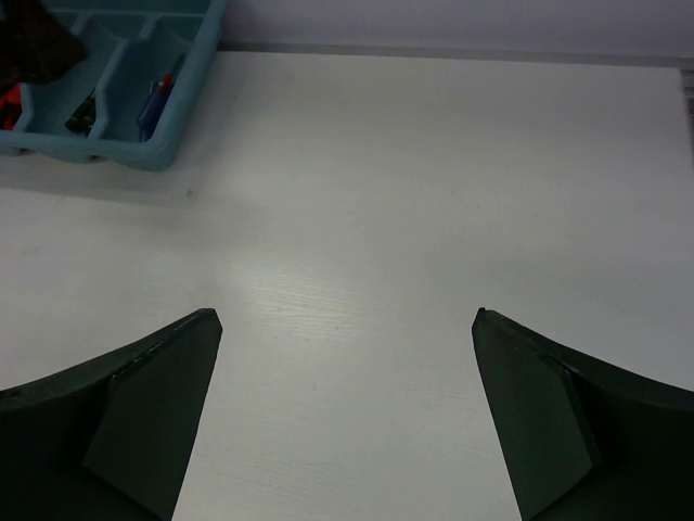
> Estimate the camera's range to the white table @ [413, 194]. A rough figure will do.
525 millimeters or so.
> Estimate the camera's range to the tray @ [163, 126]. A rough figure will do.
497 millimeters or so.
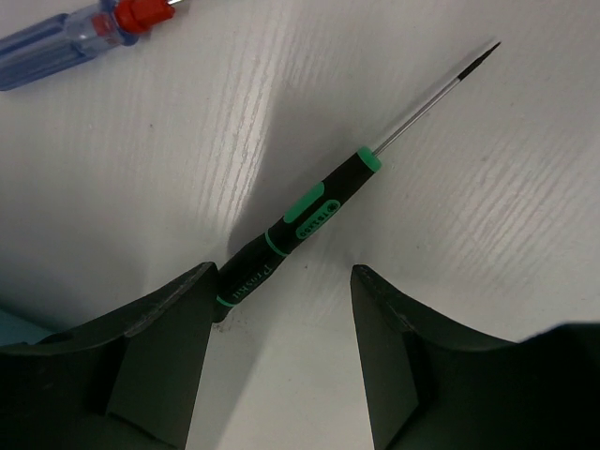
> Estimate the camera's range to the blue screwdriver @ [56, 42]. A rough figure will do.
122 millimeters or so.
> Estimate the camera's range to the green-banded screwdriver @ [298, 225]. A rough figure will do.
133 millimeters or so.
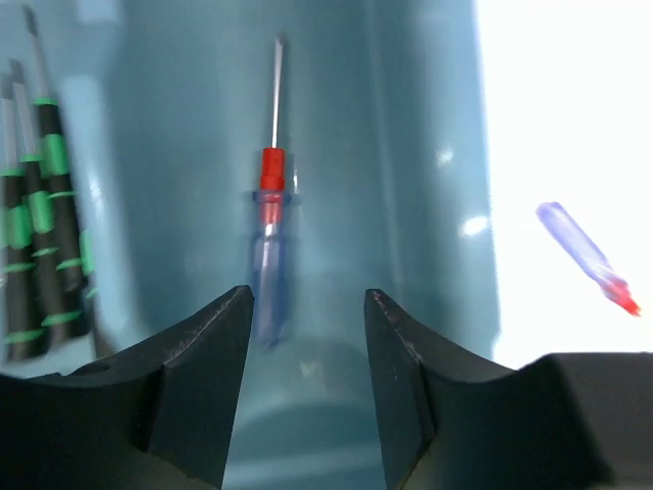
> Estimate the camera's range to the blue-handled screwdriver @ [268, 245]. A rough figure will do.
206 millimeters or so.
> Estimate the camera's range to pixel [180, 394]. A rough figure will do.
78 millimeters or so.
